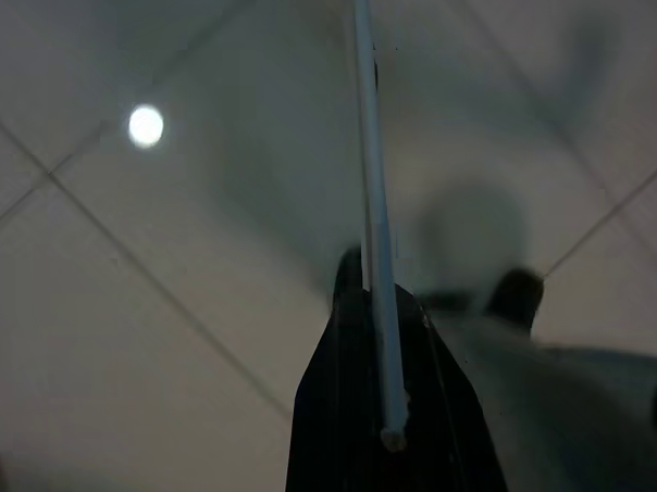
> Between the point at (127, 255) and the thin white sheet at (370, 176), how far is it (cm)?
Close to 62.5 cm.
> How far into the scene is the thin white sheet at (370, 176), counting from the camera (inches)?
Close to 3.5 in.
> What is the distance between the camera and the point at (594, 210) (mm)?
Looks like 685 mm.
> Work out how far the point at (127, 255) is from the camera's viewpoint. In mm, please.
Maybe 639 mm.
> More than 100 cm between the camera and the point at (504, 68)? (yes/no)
No.
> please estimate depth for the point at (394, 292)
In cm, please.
It's about 8.2 cm away.
